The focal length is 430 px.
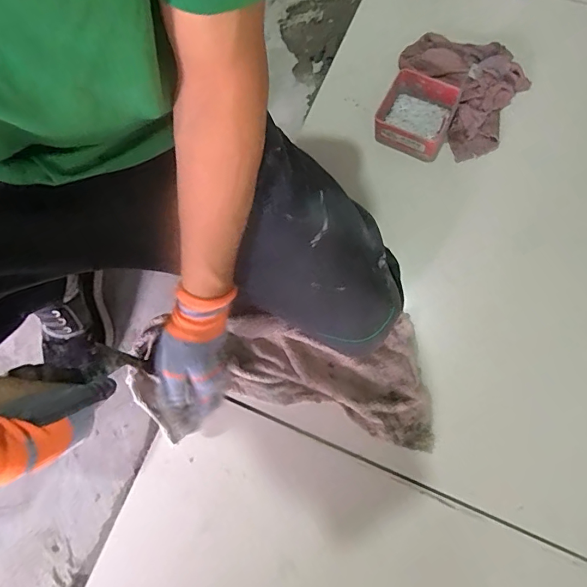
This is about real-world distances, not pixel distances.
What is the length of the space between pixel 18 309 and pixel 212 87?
0.355 m

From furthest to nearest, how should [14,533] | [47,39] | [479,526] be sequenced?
[14,533] → [479,526] → [47,39]

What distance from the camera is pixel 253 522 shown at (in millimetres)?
564

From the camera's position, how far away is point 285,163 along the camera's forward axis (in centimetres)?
43.2

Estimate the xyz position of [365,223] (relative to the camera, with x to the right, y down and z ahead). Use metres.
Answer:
(0.084, -0.083, 0.482)

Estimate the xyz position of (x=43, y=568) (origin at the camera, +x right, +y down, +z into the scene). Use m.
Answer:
(-0.320, 0.352, 0.635)

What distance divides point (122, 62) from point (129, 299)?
48.4 cm

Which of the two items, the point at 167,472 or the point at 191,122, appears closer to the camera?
the point at 191,122

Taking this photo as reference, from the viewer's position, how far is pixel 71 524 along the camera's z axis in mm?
642

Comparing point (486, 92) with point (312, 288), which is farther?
point (486, 92)

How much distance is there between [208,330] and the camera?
1.449 ft

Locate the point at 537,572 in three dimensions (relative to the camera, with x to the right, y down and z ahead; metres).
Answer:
(0.278, 0.313, 0.498)

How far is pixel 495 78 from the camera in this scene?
56.9 centimetres

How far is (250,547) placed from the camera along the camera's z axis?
1.837 ft

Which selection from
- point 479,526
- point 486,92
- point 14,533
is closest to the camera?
point 479,526

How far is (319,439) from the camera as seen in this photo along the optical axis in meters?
0.566

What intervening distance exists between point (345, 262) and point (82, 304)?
39.3 centimetres

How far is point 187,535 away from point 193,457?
8.7 cm

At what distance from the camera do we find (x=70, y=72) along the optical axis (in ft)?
0.809

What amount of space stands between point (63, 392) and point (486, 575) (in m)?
0.502

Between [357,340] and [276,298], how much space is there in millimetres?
100

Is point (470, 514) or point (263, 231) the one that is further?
point (470, 514)

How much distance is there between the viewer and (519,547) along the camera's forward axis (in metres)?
0.505
